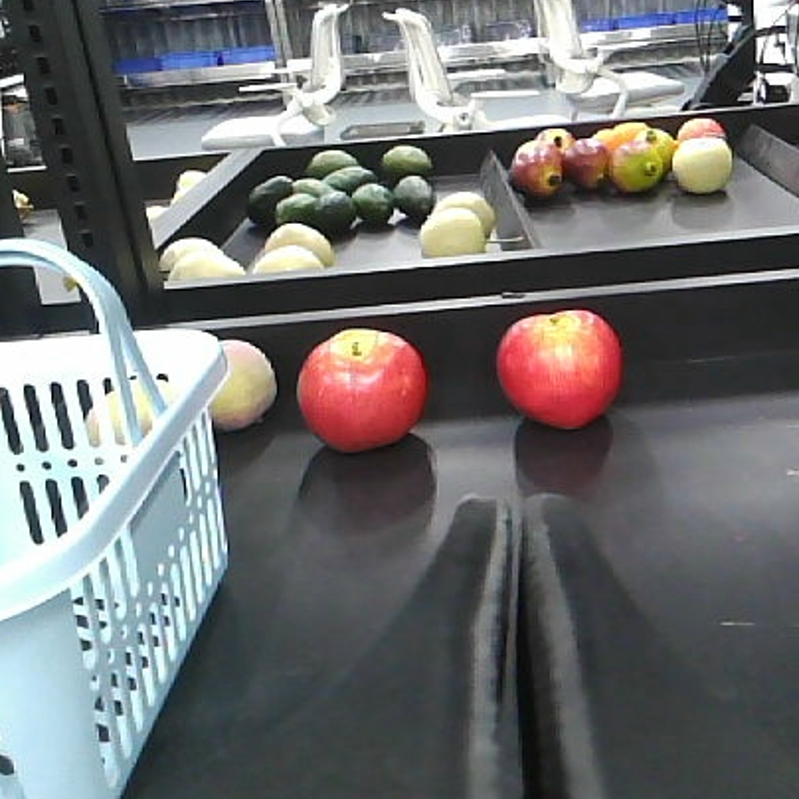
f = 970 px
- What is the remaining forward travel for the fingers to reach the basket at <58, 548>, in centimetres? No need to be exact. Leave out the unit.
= 22
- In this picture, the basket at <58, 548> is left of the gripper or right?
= left
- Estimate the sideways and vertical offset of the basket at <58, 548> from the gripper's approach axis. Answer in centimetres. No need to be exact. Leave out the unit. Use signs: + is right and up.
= (-17, -14)
